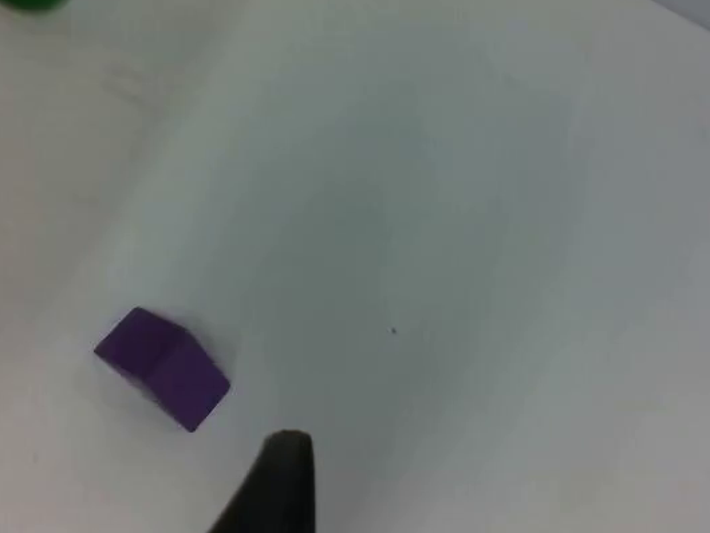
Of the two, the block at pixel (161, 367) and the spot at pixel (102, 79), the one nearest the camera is the block at pixel (161, 367).
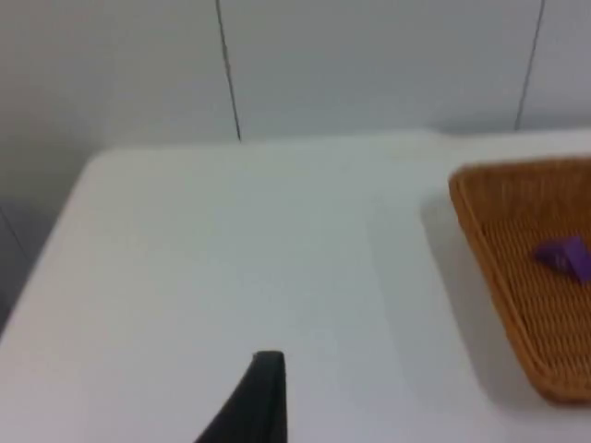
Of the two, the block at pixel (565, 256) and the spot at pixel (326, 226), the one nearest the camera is the block at pixel (565, 256).
